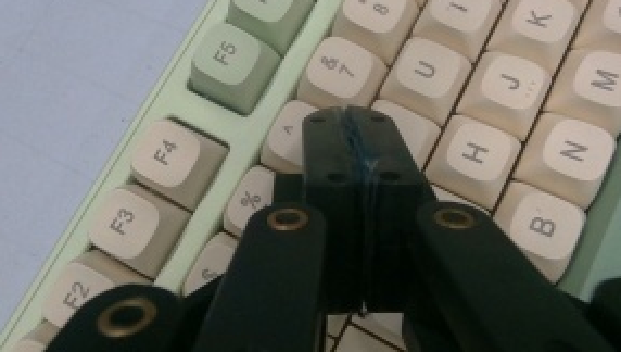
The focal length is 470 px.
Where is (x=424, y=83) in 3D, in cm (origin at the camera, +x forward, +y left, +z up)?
(11.2, -2.7, 2.2)

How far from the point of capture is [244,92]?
118mm

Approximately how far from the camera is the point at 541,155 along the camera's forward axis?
0.10 m

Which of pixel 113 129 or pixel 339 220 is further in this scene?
pixel 113 129

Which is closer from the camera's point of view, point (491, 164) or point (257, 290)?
point (257, 290)

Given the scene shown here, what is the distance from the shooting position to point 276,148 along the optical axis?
4.34 inches

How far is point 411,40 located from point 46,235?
0.428 ft

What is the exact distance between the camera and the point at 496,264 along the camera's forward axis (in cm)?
6.6

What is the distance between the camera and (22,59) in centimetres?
18.0

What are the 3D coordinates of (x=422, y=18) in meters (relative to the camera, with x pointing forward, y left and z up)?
(0.117, -0.028, 0.039)

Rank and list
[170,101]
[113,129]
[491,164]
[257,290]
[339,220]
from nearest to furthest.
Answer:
1. [257,290]
2. [339,220]
3. [491,164]
4. [170,101]
5. [113,129]

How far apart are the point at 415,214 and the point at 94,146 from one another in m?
0.13

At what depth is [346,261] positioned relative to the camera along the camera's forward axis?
0.281 feet

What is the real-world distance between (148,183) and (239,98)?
0.099ft

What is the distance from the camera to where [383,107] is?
0.369 feet

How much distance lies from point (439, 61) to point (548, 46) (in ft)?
0.08

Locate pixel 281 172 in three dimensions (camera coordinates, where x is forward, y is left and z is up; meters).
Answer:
(0.109, 0.007, 0.001)

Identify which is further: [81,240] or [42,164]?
[42,164]

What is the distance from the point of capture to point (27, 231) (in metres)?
0.16

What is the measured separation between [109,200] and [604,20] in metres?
0.12

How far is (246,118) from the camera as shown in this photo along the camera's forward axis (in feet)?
0.40

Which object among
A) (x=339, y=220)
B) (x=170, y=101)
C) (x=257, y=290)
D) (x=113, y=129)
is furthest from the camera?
(x=113, y=129)
